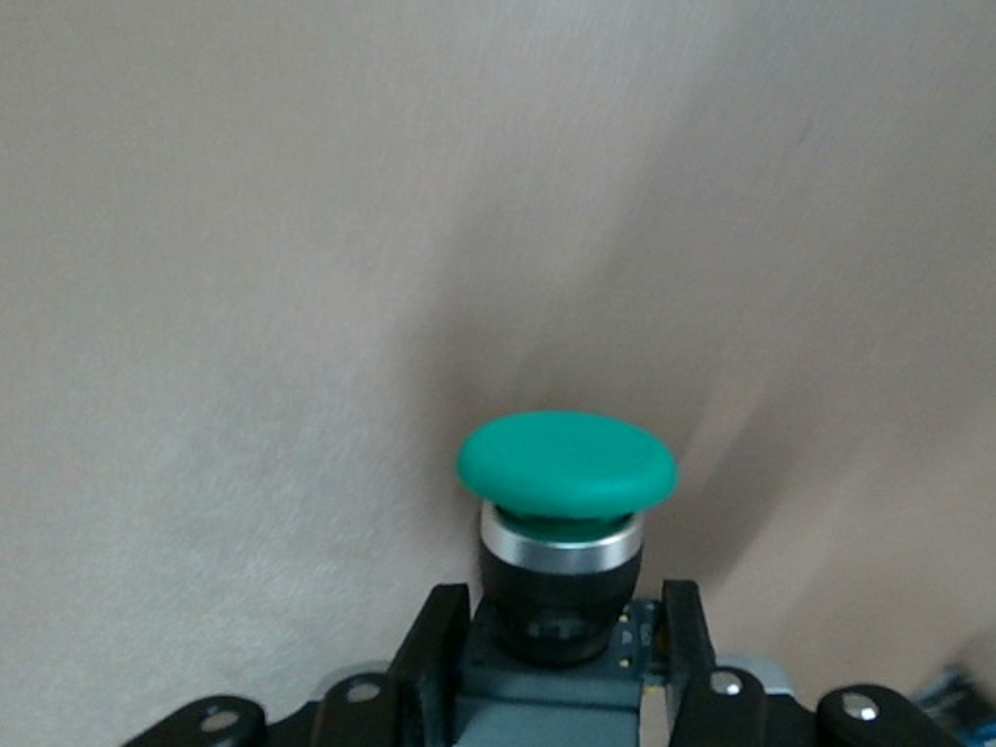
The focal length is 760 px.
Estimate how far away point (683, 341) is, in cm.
16.0
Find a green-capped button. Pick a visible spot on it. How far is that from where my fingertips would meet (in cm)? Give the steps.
Where the fingertips would meet: pixel (565, 624), depth: about 16.4 cm
Green-capped button: pixel (553, 465), depth: about 13.2 cm
Forward = object depth - fingertip depth = 13.2 - 16.4 = -3.2 cm
Right of the fingertips: about 0.0 cm
Down from the fingertips: about -4.0 cm
Distance = sqrt(forward^2 + right^2 + down^2) = sqrt((-3.2)^2 + 0.0^2 + (-4.0)^2) = 5.1 cm
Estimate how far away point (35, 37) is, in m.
0.14
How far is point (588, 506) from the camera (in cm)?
12.7
